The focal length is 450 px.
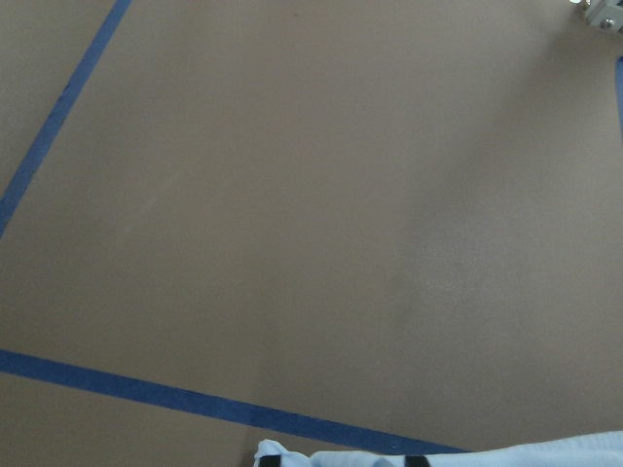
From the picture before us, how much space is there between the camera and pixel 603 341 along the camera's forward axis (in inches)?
10.85

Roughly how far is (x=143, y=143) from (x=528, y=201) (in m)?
0.256

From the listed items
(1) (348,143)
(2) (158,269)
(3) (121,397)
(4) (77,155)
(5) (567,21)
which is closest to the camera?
(3) (121,397)

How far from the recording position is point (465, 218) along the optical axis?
0.963 ft

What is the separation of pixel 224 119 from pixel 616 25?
1.181ft

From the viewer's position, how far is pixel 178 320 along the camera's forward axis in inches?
9.32

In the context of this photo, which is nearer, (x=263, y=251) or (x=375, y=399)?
(x=375, y=399)

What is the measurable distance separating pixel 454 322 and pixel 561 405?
73mm

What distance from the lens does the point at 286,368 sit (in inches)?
9.26

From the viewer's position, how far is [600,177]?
332 mm

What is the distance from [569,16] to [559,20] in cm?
1.5

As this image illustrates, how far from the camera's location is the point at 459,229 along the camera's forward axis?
289mm

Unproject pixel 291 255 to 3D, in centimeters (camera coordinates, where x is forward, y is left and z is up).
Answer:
(26.2, 1.2, -1.1)

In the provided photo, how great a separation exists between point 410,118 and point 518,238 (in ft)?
0.363

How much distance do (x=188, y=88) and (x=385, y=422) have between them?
23.8 centimetres

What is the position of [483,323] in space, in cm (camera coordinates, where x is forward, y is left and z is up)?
(26.8, -10.1, -5.2)

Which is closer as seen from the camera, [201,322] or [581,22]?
[201,322]

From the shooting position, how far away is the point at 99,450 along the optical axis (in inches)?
8.21

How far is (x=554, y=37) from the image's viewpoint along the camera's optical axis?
1.278 ft

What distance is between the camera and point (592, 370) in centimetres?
26.6

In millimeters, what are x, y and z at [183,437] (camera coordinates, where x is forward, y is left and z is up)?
(216, 61, -96)

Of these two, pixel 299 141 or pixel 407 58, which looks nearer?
pixel 299 141

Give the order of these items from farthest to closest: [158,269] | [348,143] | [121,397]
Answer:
1. [348,143]
2. [158,269]
3. [121,397]
